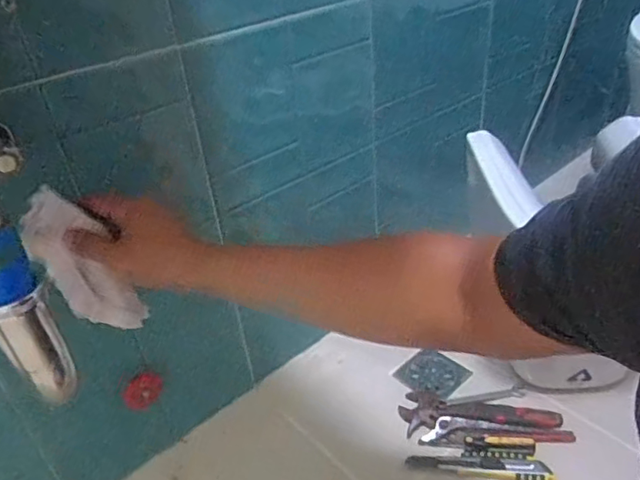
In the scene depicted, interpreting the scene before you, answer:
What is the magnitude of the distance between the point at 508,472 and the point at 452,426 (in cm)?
9.6

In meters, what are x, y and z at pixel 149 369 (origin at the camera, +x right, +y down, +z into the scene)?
(-0.253, 0.192, 0.787)

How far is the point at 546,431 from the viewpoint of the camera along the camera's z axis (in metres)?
0.787

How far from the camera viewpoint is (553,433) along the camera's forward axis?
0.782 m

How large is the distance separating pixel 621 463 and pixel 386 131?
62.7cm

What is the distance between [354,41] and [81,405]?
66.4 centimetres

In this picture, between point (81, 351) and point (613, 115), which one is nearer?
point (81, 351)

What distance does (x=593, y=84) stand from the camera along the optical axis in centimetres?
143.7

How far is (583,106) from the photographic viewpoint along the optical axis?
148.2 cm

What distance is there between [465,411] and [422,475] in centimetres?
12.9

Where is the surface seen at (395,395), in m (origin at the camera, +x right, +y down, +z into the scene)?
(0.122, 0.252, 0.857)

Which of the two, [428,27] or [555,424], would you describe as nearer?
[555,424]

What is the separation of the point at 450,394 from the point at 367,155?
0.435 metres

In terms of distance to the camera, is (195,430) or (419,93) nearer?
(195,430)

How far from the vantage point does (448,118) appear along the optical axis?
39.01 inches

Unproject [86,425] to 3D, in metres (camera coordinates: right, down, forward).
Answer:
(-0.318, 0.253, 0.723)

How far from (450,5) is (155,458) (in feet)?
3.020

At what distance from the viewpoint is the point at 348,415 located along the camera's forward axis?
84.2 centimetres

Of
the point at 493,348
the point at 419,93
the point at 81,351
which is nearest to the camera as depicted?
the point at 493,348

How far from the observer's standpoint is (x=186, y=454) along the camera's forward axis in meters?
0.798

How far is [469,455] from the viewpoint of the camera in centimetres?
75.2

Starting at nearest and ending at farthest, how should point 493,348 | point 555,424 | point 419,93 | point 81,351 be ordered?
point 493,348 → point 81,351 → point 555,424 → point 419,93

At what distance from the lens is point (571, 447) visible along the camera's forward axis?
29.94 inches
